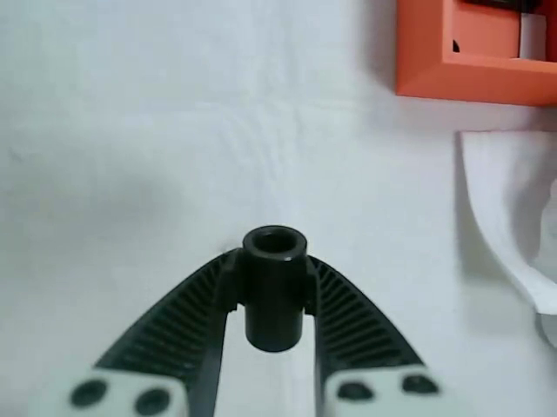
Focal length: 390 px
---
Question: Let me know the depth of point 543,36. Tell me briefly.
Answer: Along the camera's viewing axis, point 543,36 is 0.244m out.

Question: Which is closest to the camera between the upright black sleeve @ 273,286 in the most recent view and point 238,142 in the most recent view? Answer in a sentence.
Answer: Depth-wise, of the upright black sleeve @ 273,286 in the most recent view and point 238,142 in the most recent view, the nearer is the upright black sleeve @ 273,286 in the most recent view.

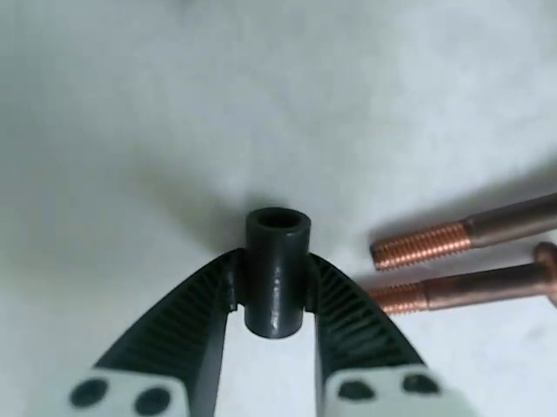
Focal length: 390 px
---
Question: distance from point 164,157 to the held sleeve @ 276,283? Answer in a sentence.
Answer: The Euclidean distance from point 164,157 to the held sleeve @ 276,283 measures 0.054m.

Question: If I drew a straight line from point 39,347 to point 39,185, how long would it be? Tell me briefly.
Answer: The real-world distance between point 39,347 and point 39,185 is approximately 0.077m.

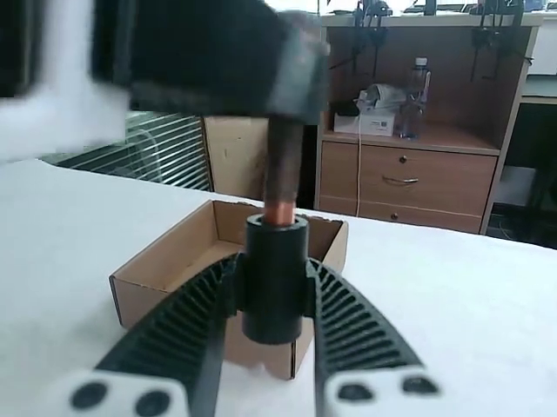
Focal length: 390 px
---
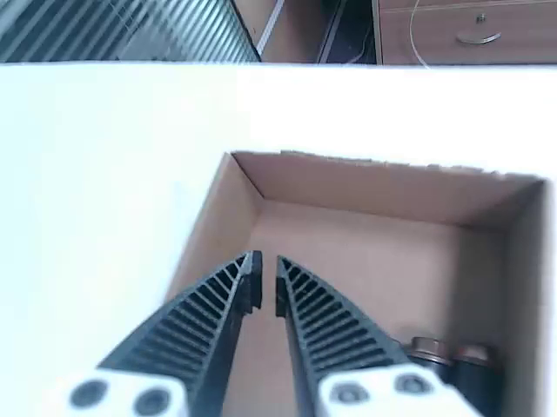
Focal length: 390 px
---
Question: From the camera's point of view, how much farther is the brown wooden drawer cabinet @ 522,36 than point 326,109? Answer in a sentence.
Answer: Relative to point 326,109, the brown wooden drawer cabinet @ 522,36 is further back by 0.767m.

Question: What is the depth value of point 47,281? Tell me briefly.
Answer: Looking through the camera, point 47,281 is about 0.277m away.

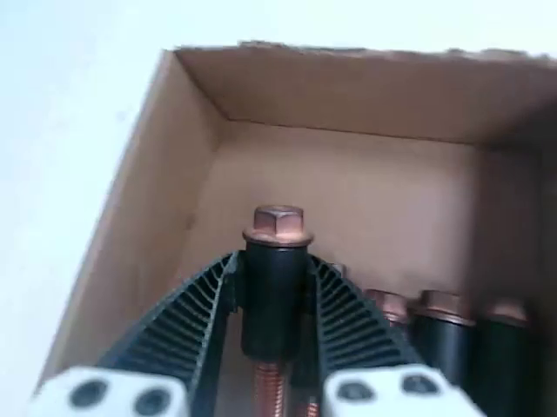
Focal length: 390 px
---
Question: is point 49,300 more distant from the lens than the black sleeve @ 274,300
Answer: yep

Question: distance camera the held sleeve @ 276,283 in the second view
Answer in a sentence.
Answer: The depth of the held sleeve @ 276,283 in the second view is 0.124m.

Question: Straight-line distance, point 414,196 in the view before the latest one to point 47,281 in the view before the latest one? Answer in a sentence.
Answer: The segment joining point 414,196 in the view before the latest one and point 47,281 in the view before the latest one has a length of 0.252m.

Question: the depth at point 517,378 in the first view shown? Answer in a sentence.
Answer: From where the picture was taken, point 517,378 in the first view shown is about 0.237m away.

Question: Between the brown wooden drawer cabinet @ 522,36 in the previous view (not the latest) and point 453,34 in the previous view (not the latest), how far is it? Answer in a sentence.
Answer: The distance separating point 453,34 in the previous view (not the latest) and the brown wooden drawer cabinet @ 522,36 in the previous view (not the latest) is roughly 0.173m.

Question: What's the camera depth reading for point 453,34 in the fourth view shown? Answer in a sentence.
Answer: Point 453,34 in the fourth view shown sits 1.102m from the camera.

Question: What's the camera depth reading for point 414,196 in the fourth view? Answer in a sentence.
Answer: Seen from the camera, point 414,196 in the fourth view lies at a depth of 0.200m.

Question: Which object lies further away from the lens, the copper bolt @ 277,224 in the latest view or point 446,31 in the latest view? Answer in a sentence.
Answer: As for the copper bolt @ 277,224 in the latest view and point 446,31 in the latest view, the farther away is point 446,31 in the latest view.

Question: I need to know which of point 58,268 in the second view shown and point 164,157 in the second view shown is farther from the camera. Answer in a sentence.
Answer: Ranking point 58,268 in the second view shown and point 164,157 in the second view shown by depth, the farther comes out as point 58,268 in the second view shown.

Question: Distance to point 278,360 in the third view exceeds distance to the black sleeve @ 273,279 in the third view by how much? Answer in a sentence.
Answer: From the viewpoint, point 278,360 in the third view is farther than the black sleeve @ 273,279 in the third view by approximately 0.153m.

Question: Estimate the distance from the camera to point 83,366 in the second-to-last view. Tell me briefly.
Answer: Point 83,366 in the second-to-last view sits 0.239m from the camera.

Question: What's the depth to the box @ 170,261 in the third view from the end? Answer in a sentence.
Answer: Seen from the camera, the box @ 170,261 in the third view from the end lies at a depth of 0.360m.

